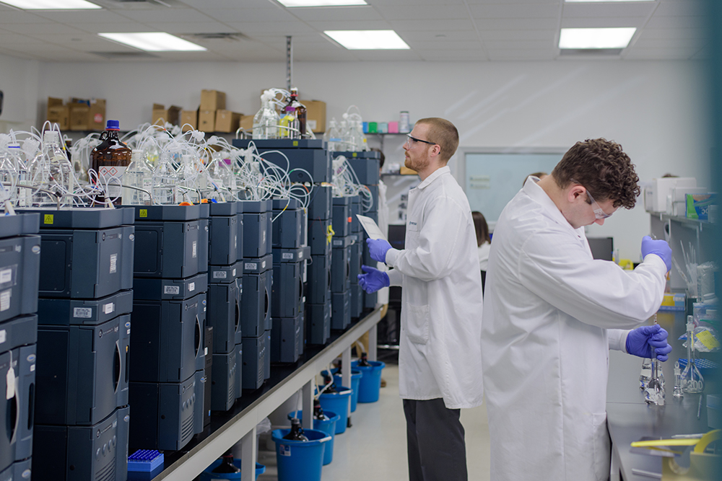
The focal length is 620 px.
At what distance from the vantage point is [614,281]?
1.33m

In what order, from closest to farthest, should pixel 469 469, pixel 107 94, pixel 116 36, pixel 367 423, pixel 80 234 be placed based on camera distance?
1. pixel 80 234
2. pixel 469 469
3. pixel 367 423
4. pixel 116 36
5. pixel 107 94

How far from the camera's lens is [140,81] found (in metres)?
7.14

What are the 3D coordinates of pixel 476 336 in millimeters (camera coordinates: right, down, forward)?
(423, 352, 2285)

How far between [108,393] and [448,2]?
3892 millimetres

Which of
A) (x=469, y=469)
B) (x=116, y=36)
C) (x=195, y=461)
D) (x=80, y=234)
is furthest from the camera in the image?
(x=116, y=36)

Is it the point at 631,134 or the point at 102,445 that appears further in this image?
the point at 631,134

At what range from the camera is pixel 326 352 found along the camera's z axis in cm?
309

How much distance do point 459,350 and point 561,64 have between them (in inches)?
197

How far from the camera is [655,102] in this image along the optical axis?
20.6ft

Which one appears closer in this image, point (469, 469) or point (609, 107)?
point (469, 469)

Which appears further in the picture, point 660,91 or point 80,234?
point 660,91

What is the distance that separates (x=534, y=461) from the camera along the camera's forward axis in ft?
4.84

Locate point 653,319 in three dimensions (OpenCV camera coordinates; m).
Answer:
(1.52, 0.41, 3.23)

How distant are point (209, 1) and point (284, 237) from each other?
2.69 m

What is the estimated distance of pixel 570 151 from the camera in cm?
146

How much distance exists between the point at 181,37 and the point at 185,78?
1259 millimetres

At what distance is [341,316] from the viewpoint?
3.49 meters

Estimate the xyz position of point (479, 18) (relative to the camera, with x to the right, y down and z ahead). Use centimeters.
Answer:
(93, -175, 490)

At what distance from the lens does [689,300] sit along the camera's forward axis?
6.75 ft

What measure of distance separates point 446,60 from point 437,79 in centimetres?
21

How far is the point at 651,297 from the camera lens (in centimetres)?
134

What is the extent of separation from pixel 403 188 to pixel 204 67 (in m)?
2.63
